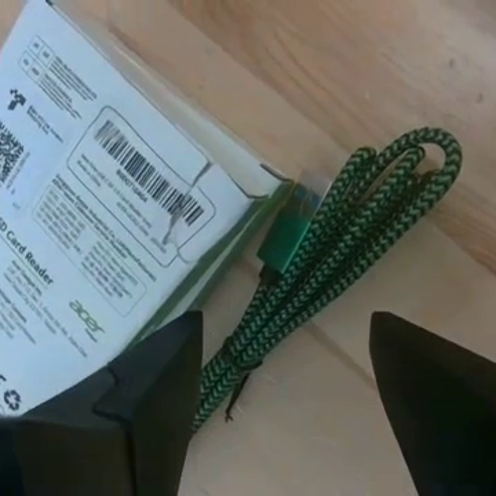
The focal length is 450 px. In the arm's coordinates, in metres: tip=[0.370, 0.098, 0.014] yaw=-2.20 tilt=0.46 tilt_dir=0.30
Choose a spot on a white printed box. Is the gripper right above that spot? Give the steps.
White printed box: at (65, 236)
Where the gripper would land: (300, 317)
Offset right in the picture ≈ -0.061 m
Offset up in the picture ≈ 0.021 m
Picture right, in the arm's axes = (cos(yaw), sin(yaw)) = (cos(-2.20), sin(-2.20)) = (-0.589, -0.808)
Picture up, in the arm's axes = (-sin(yaw), cos(yaw)) = (0.808, -0.589)
Move = offset right × picture right + offset up × picture up = -0.061 × (-0.589, -0.808) + 0.021 × (0.808, -0.589) = (0.053, 0.037) m
Target = tip + move = (0.370, 0.098) + (0.053, 0.037) = (0.423, 0.135) m
Distance to move = √(0.053² + 0.037²) = 0.065 m
Lined up (within 0.02 m)? 0.065 ≥ 0.02, so no
